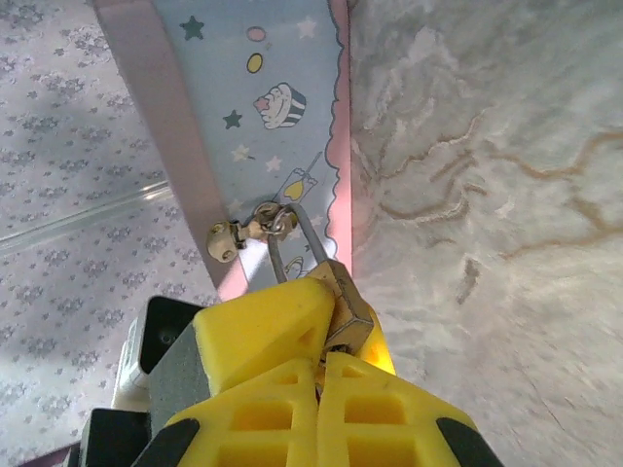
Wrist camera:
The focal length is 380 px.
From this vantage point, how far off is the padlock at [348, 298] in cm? 10.1
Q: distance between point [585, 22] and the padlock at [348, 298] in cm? 7.5
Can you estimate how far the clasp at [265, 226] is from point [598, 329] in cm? 11.4
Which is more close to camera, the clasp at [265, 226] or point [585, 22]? point [585, 22]
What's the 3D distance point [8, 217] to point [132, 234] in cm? 22.5
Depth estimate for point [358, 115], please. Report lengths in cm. 14.7
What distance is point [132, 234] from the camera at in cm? 81.5
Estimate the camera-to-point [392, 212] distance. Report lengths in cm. 15.2
